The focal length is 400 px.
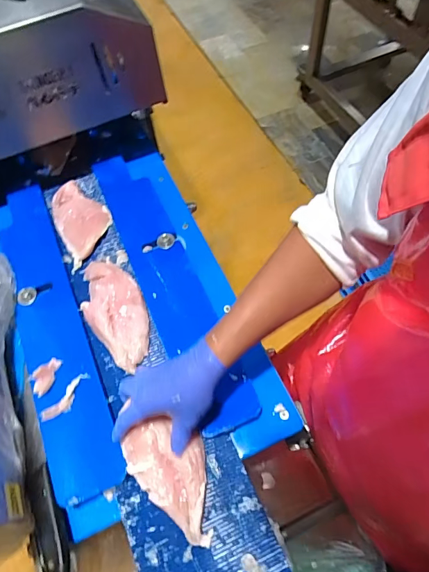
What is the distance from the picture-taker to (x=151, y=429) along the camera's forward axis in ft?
1.642

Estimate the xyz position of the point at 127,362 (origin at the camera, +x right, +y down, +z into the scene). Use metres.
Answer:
(-0.125, 0.110, 0.574)

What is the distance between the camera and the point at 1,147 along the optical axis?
65.1 cm

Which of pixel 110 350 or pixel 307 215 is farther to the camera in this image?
pixel 110 350

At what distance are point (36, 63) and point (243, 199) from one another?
1.259 metres

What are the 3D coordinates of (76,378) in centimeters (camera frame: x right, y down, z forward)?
(-19.1, 12.9, 55.5)

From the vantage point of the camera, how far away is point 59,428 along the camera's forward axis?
527mm

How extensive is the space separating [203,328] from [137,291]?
12.1 cm

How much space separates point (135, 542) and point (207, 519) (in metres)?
0.089

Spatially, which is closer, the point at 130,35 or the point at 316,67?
the point at 130,35

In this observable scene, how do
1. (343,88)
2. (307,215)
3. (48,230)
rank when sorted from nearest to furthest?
(307,215)
(48,230)
(343,88)

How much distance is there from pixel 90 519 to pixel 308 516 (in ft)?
0.893

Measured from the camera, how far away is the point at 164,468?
490mm

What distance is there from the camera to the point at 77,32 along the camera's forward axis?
0.560m

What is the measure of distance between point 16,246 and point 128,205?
0.200 meters

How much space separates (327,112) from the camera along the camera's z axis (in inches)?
79.07

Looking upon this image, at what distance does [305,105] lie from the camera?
2102mm

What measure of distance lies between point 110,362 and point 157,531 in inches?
9.00

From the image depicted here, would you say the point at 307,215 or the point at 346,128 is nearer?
the point at 307,215

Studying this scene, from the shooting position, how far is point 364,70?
2066 mm

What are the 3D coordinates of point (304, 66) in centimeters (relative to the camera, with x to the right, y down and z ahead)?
(44.7, -108.8, 198.8)

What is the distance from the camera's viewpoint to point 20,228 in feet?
2.293

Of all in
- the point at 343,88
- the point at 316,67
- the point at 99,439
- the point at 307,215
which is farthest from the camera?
the point at 343,88
